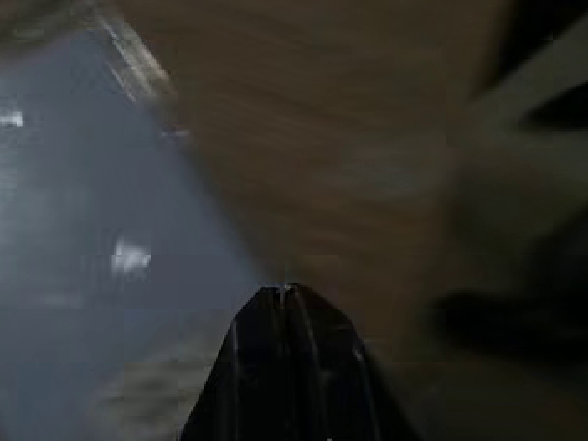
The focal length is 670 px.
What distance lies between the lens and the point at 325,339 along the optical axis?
0.090 m

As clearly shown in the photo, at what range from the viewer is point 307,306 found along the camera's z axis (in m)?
0.098

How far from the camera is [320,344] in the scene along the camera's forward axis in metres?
0.088

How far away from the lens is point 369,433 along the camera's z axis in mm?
76
